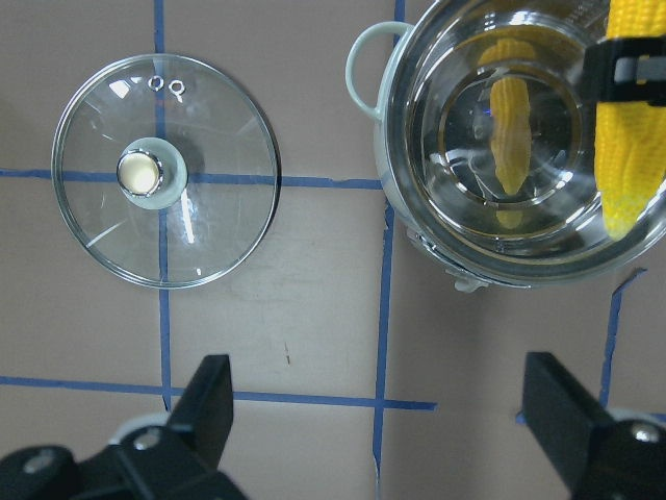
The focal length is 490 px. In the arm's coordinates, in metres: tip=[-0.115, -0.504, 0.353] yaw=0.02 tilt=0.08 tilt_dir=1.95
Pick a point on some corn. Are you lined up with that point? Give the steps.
Corn: at (630, 143)
Spot straight below the gripper: (370, 241)
Gap right in the picture ≈ 0.143 m
Gap up in the picture ≈ 0.079 m
Picture right, in the arm's axes = (cos(yaw), sin(yaw)) = (cos(0.02), sin(0.02)) = (1.000, 0.020)
Picture up, in the arm's axes = (-sin(yaw), cos(yaw)) = (-0.020, 1.000)
Move = gap right × picture right + gap up × picture up = 0.143 × (1.000, 0.020) + 0.079 × (-0.020, 1.000) = (0.141, 0.082) m
Goal = tip + move = (-0.115, -0.504) + (0.141, 0.082) = (0.026, -0.422) m
Length of the move = √(0.141² + 0.082²) = 0.163 m
Lined up (within 0.02 m)? 0.163 ≥ 0.02, so no
